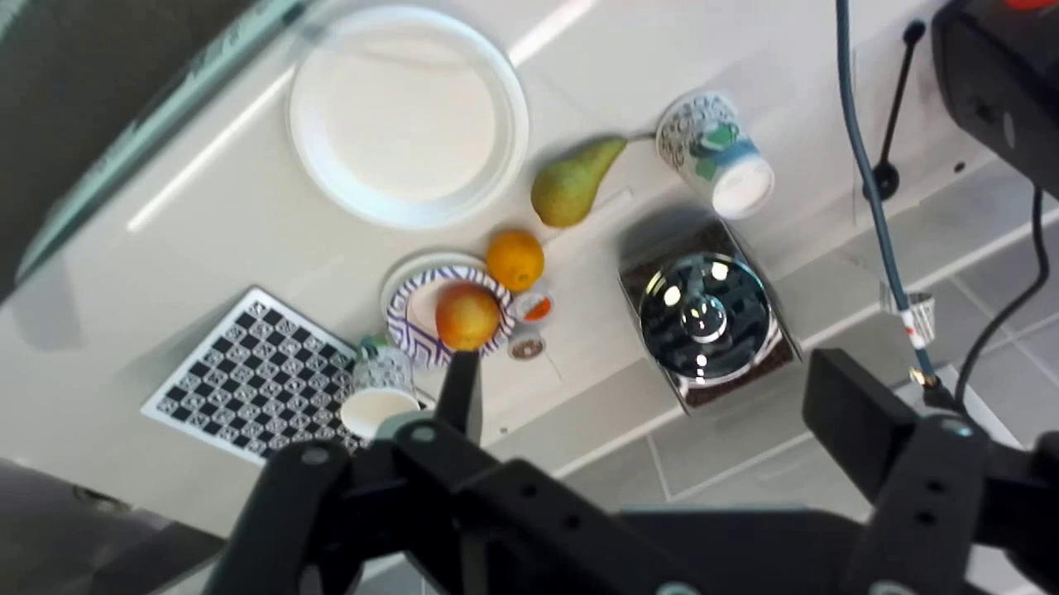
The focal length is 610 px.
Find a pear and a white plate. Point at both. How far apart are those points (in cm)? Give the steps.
Pear: pixel (567, 180), depth ≈ 60.9 cm
White plate: pixel (409, 116), depth ≈ 58.5 cm
Gap in the image plane ≈ 16.4 cm
Depth gap = 60.9 − 58.5 = 2.4 cm
Distance = √(gap in the image plane² + depth gap²) = √(16.4² + 2.4²) = 16.6 cm
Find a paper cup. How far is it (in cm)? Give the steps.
Position in the image: (707, 149)
Opposite edges: (671, 106), (766, 200)
Span in pixels = √((766 − 671)² + (200 − 106)²) = 134 px
Actual span ≈ 13.6 cm
Distance = focal length × actual span / span in pixels = 610 × 13.6 / 134 = 61.9 cm
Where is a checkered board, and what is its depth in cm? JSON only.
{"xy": [255, 391], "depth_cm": 74.6}
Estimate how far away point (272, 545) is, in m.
0.087
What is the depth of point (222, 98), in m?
0.550
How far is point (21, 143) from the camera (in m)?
1.389
